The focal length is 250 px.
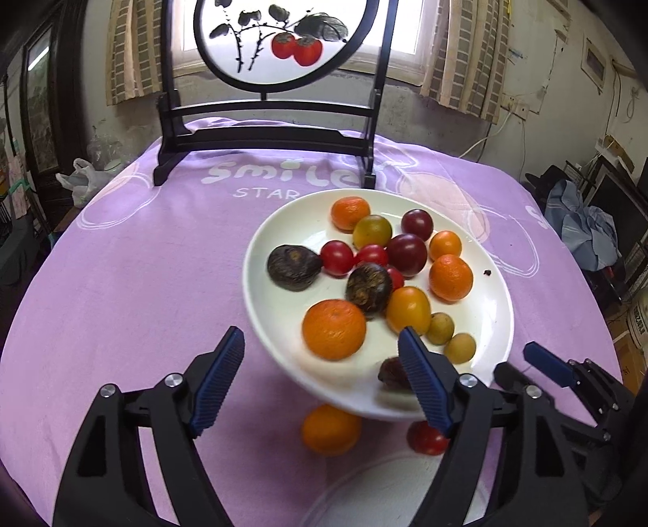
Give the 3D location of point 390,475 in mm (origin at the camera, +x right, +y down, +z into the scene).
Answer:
(49, 145, 123)

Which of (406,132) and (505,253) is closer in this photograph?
(505,253)

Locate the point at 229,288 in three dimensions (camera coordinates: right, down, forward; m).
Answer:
(-0.082, 0.019, 0.215)

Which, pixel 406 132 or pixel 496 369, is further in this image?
pixel 406 132

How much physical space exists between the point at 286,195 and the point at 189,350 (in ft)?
0.71

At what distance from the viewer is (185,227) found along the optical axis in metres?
0.26

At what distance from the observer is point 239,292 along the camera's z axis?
0.702 ft

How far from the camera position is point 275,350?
5.75 inches

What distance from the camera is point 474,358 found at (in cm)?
17.5

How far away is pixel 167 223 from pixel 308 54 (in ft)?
0.94

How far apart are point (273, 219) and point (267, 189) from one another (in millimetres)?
100

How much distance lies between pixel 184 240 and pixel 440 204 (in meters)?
0.35

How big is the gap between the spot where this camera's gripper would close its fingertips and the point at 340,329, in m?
0.03

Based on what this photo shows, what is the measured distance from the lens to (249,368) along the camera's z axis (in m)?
0.17

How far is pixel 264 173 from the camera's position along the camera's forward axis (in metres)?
0.35

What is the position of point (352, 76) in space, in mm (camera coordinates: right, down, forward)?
(121, -727, 740)

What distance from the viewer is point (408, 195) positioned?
0.35 m

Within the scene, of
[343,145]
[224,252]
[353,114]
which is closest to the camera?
[224,252]

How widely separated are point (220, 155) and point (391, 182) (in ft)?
0.98

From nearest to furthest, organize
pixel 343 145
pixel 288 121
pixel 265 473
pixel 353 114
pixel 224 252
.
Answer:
pixel 265 473
pixel 224 252
pixel 353 114
pixel 343 145
pixel 288 121

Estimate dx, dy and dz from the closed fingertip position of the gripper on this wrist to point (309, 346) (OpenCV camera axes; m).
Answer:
(-0.007, 0.019, 0.031)

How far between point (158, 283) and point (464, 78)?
0.95 meters

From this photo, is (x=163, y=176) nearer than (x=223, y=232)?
No

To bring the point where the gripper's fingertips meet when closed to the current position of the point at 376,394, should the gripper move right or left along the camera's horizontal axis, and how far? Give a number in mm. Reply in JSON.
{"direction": "right", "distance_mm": 39}

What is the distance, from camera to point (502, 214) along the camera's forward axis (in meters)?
0.34

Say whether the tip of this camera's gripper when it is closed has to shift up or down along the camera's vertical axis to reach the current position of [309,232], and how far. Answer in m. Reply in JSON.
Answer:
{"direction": "up", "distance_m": 0.071}

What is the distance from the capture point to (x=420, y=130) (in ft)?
2.88
